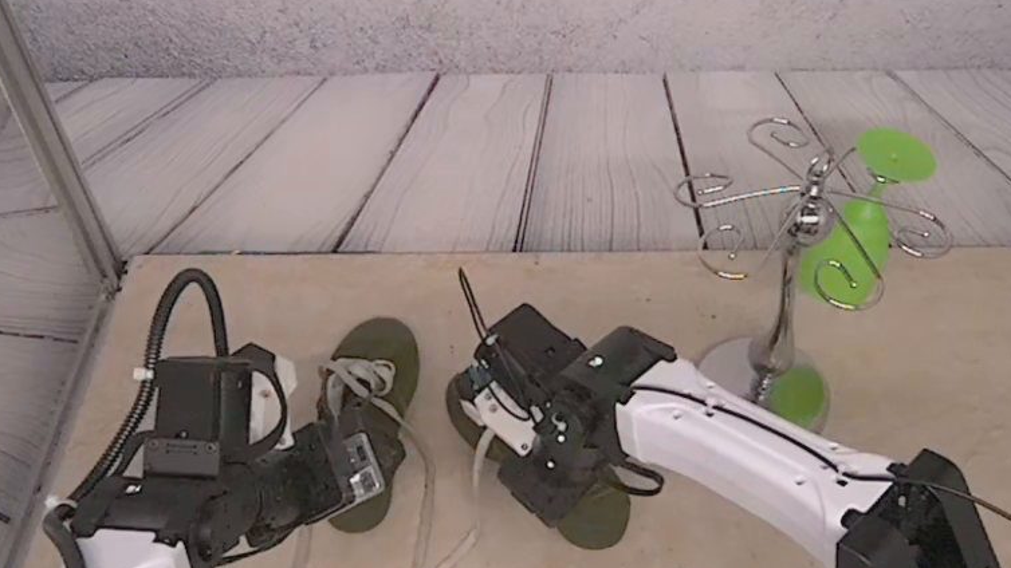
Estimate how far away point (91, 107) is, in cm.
110.7
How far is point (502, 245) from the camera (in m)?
1.257
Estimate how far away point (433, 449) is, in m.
1.057
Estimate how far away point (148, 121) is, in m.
1.125
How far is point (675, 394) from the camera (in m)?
0.662
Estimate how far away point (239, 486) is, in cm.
68.4
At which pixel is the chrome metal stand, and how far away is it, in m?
(795, 198), 0.883 m
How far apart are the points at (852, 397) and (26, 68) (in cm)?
93.8
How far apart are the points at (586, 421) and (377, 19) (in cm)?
55.2
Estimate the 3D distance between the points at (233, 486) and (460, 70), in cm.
56.7
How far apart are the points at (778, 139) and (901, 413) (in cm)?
34.6
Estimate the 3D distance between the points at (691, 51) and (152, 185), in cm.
63.6
